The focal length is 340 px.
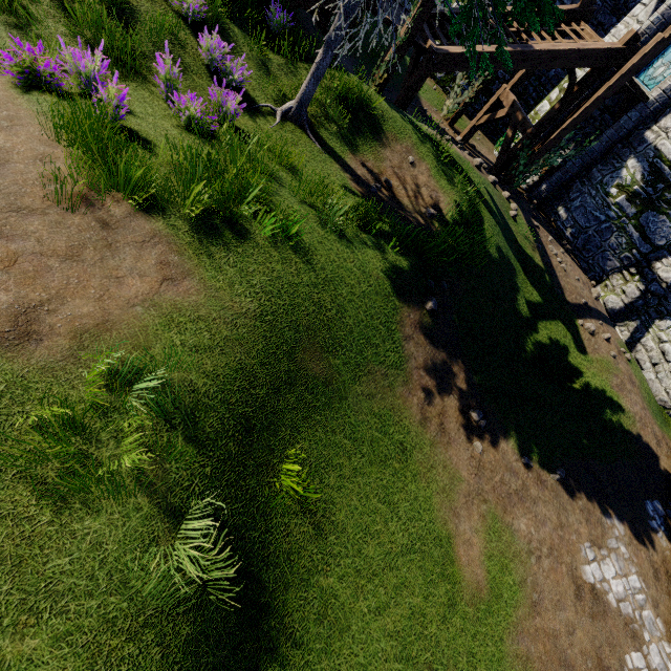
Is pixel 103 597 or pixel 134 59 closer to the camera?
pixel 103 597

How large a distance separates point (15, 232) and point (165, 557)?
3433mm

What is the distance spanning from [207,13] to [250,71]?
163 centimetres

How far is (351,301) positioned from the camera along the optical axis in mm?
5602

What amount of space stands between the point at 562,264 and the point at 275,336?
11.4 metres

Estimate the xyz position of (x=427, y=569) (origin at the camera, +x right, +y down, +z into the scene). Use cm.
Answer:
(134, 343, 491)

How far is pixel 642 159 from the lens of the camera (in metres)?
11.9

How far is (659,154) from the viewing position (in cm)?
1147

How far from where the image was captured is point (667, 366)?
11.6 meters

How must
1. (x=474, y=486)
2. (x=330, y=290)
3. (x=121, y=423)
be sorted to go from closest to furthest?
(x=121, y=423) < (x=330, y=290) < (x=474, y=486)

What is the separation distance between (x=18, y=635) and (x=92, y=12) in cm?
857

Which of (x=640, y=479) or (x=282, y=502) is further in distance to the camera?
(x=640, y=479)

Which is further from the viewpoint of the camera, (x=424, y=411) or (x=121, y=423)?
(x=424, y=411)

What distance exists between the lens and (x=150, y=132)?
516 centimetres

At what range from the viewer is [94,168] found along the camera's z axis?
383 cm

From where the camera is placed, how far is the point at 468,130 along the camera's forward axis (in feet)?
49.6

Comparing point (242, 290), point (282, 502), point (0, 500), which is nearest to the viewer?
point (0, 500)

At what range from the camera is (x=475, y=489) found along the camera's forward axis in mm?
5941

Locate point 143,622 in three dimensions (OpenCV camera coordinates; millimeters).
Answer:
(-1458, 2173, 2543)

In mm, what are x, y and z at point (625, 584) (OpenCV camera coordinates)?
(5579, 4792, 6457)

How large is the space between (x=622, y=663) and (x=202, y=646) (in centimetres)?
705

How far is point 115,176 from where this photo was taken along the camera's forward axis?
13.0 feet

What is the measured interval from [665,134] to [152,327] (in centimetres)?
1679
